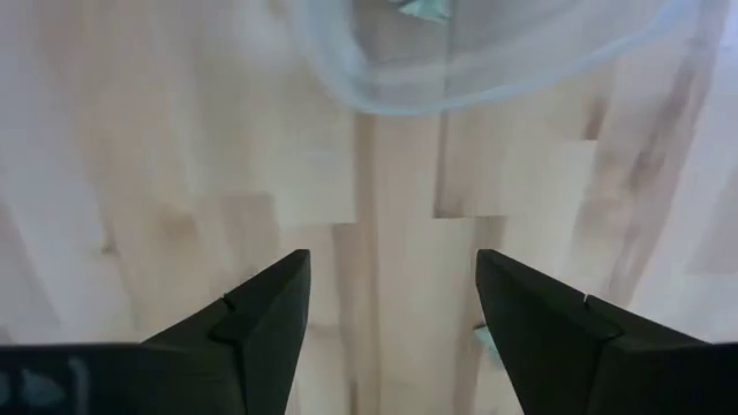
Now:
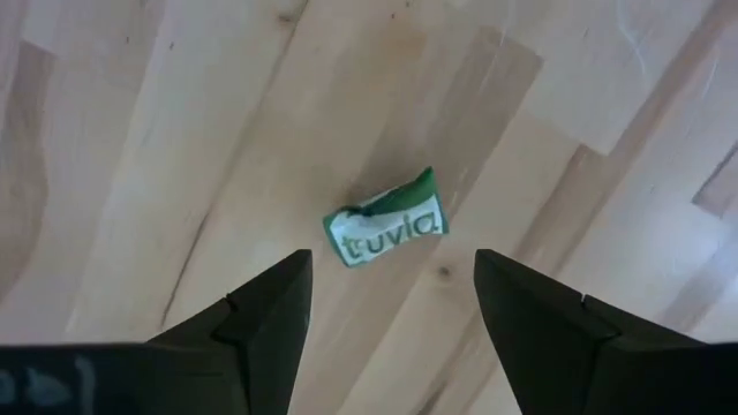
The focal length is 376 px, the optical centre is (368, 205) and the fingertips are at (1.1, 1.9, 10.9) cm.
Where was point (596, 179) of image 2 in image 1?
[359, 237]
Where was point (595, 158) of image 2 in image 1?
[348, 226]
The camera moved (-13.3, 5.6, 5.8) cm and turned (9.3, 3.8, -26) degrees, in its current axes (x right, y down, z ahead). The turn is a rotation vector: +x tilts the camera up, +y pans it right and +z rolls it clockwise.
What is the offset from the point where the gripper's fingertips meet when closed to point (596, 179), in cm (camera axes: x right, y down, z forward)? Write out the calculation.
Match in image 1: (359, 237)
Lens distortion: small
Corrected for the turn = (359, 237) rotated by (-9.3, -3.8, 26) degrees = (307, 285)
Disparity in x = 307 - 596 = -289 px
Pixels from centre = 307 - 368 = -61 px
Depth = (focal length * move right - pixels from centre * move ahead) / disparity = (376 * (-13.3) - (-61) * 5.8) / (-289) = (-5000.8 - (-353.8)) / (-289) = -4647 / (-289) = 16.1 cm
Right of the camera = (x - centre x) * depth / focal length = (596 - 368) * 16.1 / 376 = 9.8 cm
Down from the camera = (y - centre y) * depth / focal length = (179 - 205) * 16.1 / 376 = -1.1 cm
Offset = (right, down, depth) - fingertips = (9.8, -1.1, 16.1) - (1.1, 1.9, 10.9) = (8.7, -3.0, 5.2) cm
Between the fingers? no
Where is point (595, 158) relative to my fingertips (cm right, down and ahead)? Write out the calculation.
Match in image 1: (348, 226)
Lens distortion: small
Corrected for the turn = (348, 226) rotated by (-9.3, -3.8, 26) degrees = (302, 270)
Disparity in x = 302 - 595 = -293 px
Pixels from centre = 302 - 368 = -66 px
Depth = (focal length * move right - pixels from centre * move ahead) / disparity = (376 * (-13.3) - (-66) * 5.8) / (-293) = (-5000.8 - (-382.8)) / (-293) = -4618 / (-293) = 15.8 cm
Right of the camera ~ 9.7 cm
Down from the camera ~ -2.0 cm
Offset = (right, down, depth) - fingertips = (9.7, -2.0, 15.8) - (1.1, 1.9, 10.9) = (8.6, -3.9, 4.9) cm
Between the fingers? no
